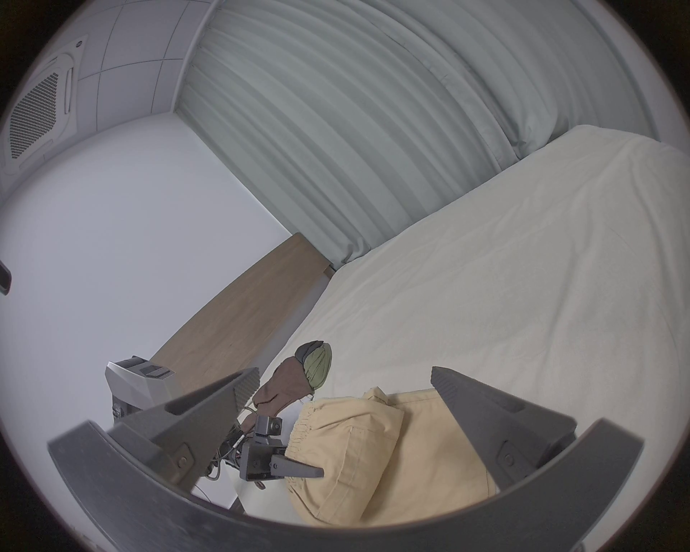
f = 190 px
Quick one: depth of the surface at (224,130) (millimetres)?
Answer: 1128mm
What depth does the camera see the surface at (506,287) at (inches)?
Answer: 11.9in
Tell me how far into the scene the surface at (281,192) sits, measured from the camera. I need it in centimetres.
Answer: 132.9cm
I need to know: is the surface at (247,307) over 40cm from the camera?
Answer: yes
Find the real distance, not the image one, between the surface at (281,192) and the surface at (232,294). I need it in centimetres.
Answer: 84.7cm
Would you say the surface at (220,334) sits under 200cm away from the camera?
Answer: yes
